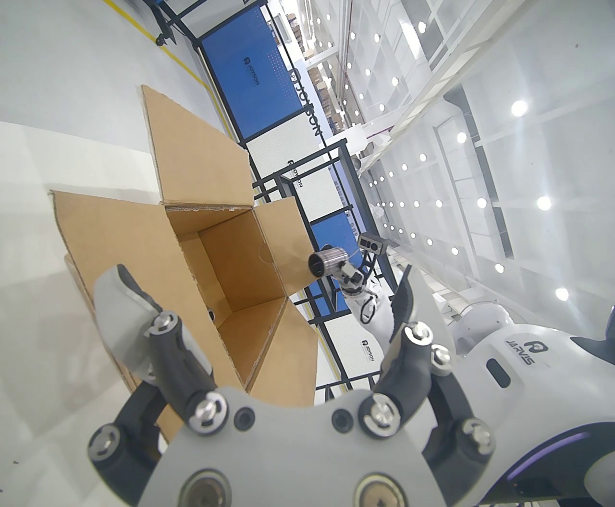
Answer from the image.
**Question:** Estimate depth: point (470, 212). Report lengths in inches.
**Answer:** approximately 192.7 inches

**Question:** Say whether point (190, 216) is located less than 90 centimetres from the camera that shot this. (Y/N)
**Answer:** Y

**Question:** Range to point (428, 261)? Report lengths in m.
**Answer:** approximately 6.204 metres

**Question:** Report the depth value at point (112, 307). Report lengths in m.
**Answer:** approximately 0.081 metres

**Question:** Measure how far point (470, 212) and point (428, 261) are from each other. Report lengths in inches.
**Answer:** approximately 68.0 inches

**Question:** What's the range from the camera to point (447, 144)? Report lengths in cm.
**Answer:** approximately 474.5 centimetres

